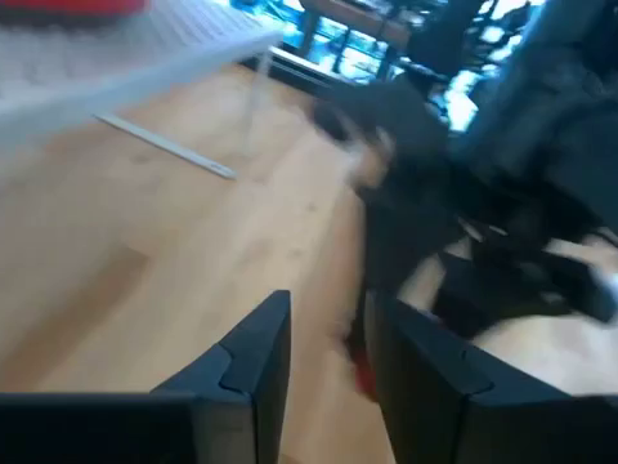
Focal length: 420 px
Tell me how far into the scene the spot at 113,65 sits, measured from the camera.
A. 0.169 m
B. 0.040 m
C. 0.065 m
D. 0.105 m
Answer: A
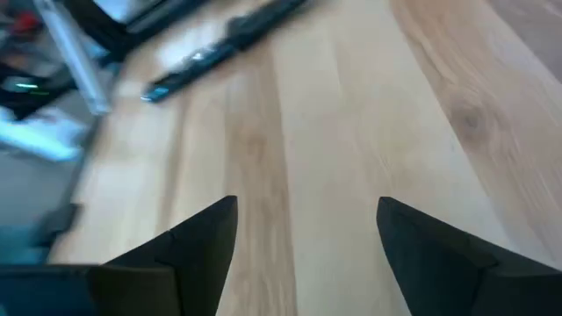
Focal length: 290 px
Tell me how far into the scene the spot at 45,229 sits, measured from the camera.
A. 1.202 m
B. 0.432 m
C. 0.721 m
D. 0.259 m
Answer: D
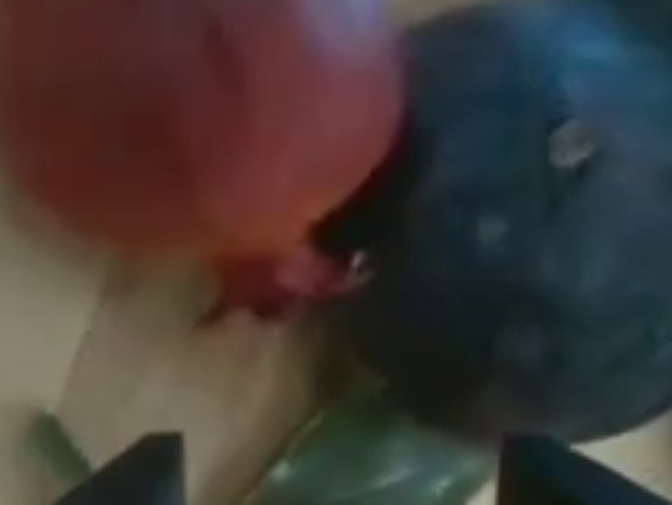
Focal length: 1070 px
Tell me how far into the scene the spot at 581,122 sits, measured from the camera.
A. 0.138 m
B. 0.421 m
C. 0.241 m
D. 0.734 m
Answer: A
